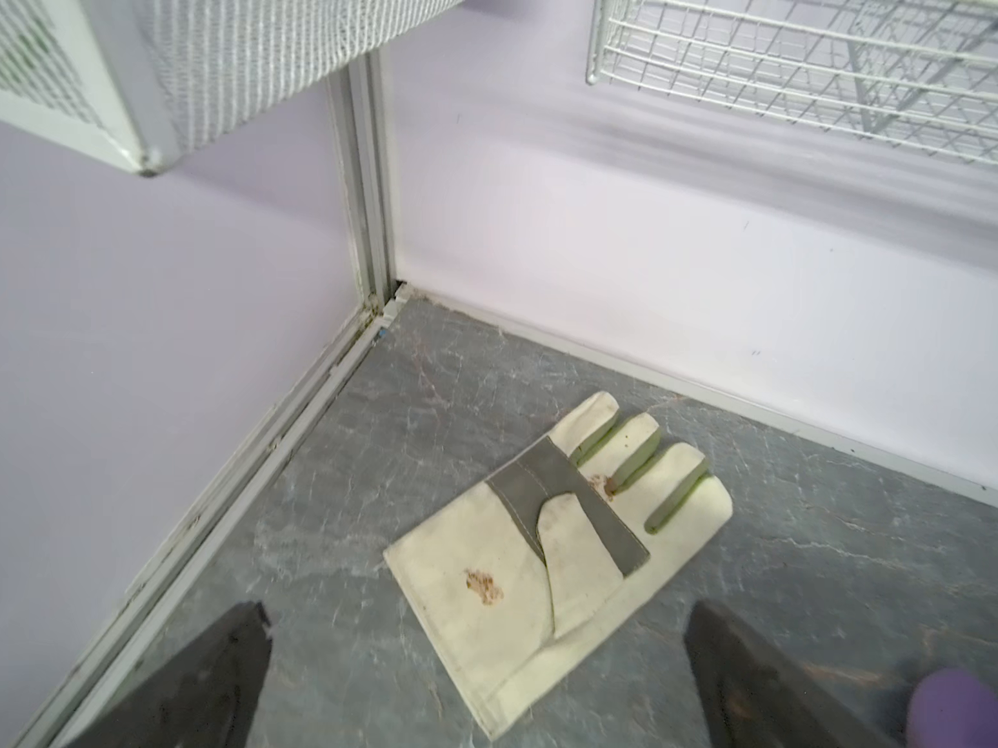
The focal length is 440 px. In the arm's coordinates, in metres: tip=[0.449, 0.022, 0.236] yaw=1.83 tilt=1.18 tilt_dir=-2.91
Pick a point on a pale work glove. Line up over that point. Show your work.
Pale work glove: pixel (548, 556)
Going straight down, the gripper lands at: (437, 725)
Gap right in the picture ≈ 0.078 m
Gap up in the picture ≈ 0.094 m
Picture right, in the arm's axes = (cos(yaw), sin(yaw)) = (cos(1.83), sin(1.83)) = (-0.256, 0.967)
Picture up, in the arm's axes = (-sin(yaw), cos(yaw)) = (-0.967, -0.256)
Move = gap right × picture right + gap up × picture up = 0.078 × (-0.256, 0.967) + 0.094 × (-0.967, -0.256) = (-0.111, 0.051) m
Target = tip + move = (0.449, 0.022) + (-0.111, 0.051) = (0.338, 0.073) m
Length of the move = √((-0.111)² + 0.051²) = 0.122 m
Already lined up (within 0.02 m)? 0.122 ≥ 0.02, so no
